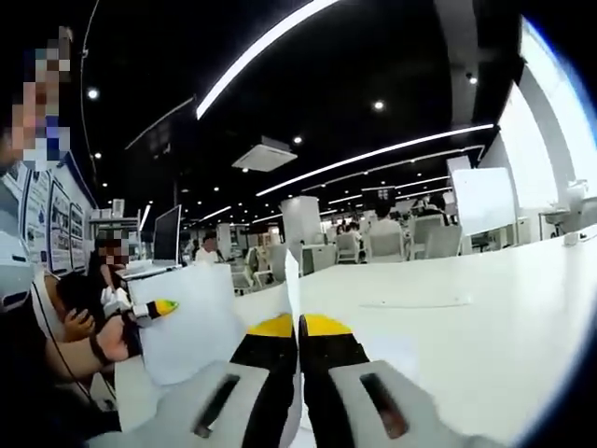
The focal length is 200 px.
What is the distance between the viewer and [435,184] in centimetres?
529.7

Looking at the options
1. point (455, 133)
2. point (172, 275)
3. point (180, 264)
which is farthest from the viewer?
point (455, 133)

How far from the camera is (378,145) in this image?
12.701 feet

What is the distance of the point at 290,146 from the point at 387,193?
2102 mm

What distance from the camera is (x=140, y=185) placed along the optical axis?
76.4 centimetres

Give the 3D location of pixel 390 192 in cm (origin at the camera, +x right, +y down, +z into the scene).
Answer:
(151.7, -55.9, 297.8)

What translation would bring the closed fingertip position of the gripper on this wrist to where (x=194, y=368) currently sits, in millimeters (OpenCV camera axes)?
(-190, 188, 108)

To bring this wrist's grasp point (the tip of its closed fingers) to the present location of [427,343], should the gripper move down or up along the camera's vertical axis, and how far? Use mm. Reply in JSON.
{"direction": "down", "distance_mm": 140}

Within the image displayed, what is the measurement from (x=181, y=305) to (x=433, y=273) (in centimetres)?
81.7

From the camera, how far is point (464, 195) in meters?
1.31

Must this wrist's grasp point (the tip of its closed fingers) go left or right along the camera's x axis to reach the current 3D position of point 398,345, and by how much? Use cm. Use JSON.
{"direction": "right", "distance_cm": 15.8}

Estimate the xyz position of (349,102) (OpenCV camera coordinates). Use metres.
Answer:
(0.771, -1.896, 2.496)

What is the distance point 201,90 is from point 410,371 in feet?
9.74

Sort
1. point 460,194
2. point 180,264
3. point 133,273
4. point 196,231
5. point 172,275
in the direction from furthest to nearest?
1. point 196,231
2. point 460,194
3. point 180,264
4. point 133,273
5. point 172,275

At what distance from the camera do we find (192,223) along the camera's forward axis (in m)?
5.39

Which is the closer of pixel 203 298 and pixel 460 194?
pixel 203 298

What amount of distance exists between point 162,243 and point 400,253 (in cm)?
223.6

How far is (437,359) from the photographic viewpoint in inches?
7.14

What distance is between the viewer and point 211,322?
0.33 metres

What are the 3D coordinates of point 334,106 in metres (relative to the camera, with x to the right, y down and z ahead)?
(0.556, -1.866, 2.626)

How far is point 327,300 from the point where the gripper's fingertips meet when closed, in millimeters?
497

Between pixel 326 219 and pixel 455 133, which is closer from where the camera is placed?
pixel 455 133

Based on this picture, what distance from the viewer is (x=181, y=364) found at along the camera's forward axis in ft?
0.78

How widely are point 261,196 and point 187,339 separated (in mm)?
5664

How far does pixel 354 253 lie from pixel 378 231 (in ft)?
4.81

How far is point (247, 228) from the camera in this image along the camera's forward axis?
5618 mm

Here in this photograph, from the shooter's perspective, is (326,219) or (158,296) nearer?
(158,296)
